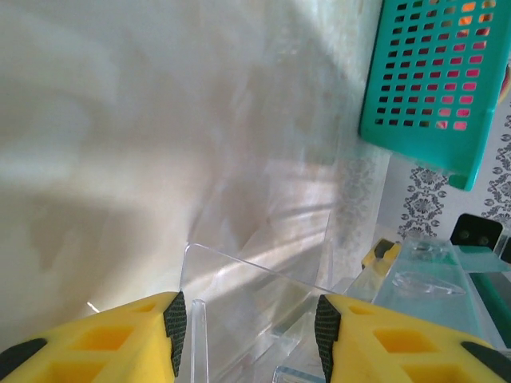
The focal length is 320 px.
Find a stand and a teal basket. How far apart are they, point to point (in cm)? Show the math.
Stand: at (255, 295), depth: about 18.8 cm
Teal basket: at (431, 80), depth: about 27.1 cm
Difference in the image plane: about 22.3 cm
Depth difference = 27.1 - 18.8 = 8.3 cm
Straight-line distance = sqrt(difference in the image plane^2 + depth difference^2) = sqrt(22.3^2 + 8.3^2) = 23.8 cm
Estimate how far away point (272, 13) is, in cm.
14.2
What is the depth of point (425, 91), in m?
0.28
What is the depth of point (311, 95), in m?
0.20
